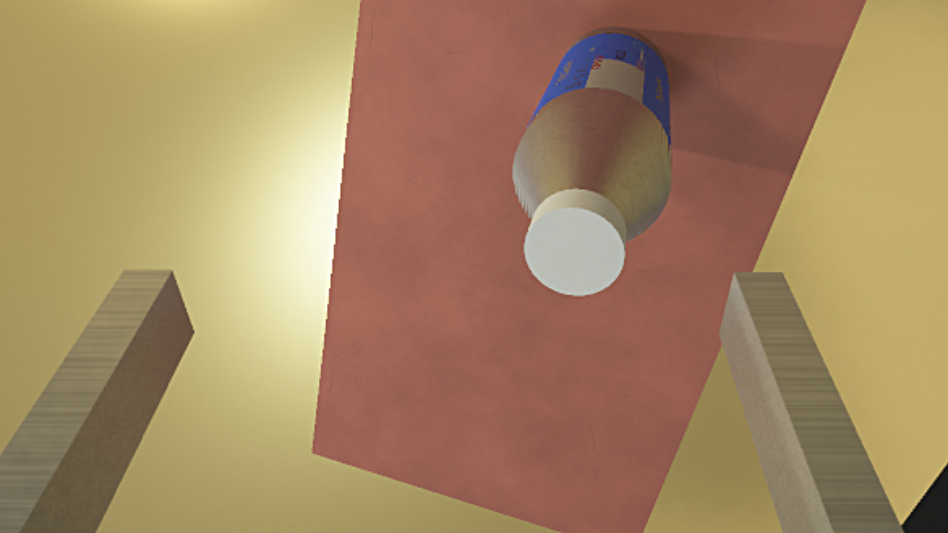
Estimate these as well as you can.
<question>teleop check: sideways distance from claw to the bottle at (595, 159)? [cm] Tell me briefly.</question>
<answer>3.8cm right, approximately.</answer>
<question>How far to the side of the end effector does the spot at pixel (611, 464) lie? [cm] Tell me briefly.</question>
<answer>That's 7.9cm right.</answer>
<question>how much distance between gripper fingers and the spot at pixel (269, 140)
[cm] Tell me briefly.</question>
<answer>About 33.0cm.</answer>
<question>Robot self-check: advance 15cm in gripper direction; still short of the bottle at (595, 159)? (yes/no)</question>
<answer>no</answer>
